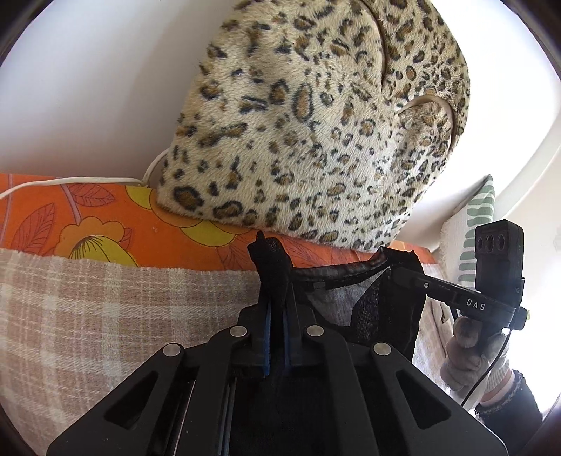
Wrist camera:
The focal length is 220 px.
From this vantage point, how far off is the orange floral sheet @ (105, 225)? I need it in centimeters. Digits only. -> 13.1
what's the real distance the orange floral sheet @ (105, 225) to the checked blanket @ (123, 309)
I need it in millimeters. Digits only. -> 71
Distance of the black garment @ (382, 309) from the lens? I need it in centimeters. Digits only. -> 17.0
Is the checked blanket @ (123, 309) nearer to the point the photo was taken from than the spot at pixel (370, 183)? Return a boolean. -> True
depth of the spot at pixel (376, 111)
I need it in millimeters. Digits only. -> 181
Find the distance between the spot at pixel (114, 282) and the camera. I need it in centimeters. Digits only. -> 11.1
